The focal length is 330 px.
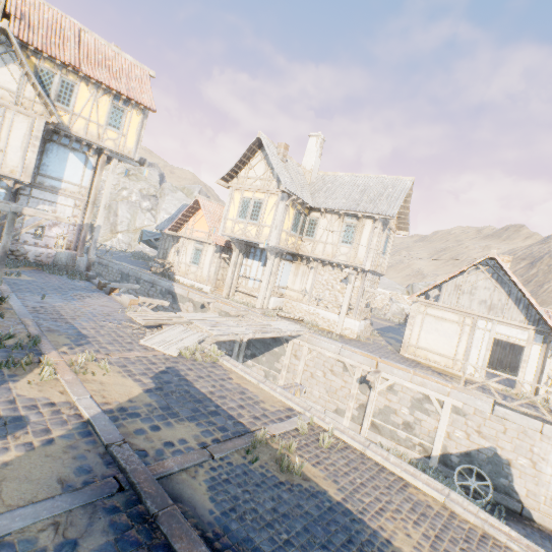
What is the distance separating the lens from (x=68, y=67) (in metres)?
15.0

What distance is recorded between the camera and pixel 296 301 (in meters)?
21.0

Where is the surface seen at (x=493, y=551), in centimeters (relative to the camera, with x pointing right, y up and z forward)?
(308, -388, 483)

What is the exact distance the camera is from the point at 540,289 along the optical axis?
191 feet

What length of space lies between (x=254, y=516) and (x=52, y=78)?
1936 centimetres

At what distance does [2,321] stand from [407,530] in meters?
9.93

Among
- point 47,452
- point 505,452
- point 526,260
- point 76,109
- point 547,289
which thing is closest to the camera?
point 47,452

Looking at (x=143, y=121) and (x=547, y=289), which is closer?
(x=143, y=121)

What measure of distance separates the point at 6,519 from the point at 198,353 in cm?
593

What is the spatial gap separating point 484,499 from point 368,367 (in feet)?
18.6

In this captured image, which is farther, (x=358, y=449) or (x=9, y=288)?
(x=9, y=288)

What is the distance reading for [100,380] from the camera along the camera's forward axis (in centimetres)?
670

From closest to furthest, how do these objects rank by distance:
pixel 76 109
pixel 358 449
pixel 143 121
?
pixel 358 449
pixel 76 109
pixel 143 121

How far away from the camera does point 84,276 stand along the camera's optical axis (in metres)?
16.1

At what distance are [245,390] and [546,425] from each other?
1088 cm

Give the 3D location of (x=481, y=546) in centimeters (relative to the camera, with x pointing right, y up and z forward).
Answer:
(293, -384, 487)

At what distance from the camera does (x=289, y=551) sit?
396 centimetres

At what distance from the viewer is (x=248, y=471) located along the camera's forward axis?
518 centimetres

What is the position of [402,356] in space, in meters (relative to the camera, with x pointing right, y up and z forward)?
(6.51, -4.10, 17.10)

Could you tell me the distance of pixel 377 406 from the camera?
14.5m

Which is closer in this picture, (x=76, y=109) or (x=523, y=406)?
(x=523, y=406)

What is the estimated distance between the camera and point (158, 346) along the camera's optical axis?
364 inches

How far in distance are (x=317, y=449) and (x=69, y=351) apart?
5997mm
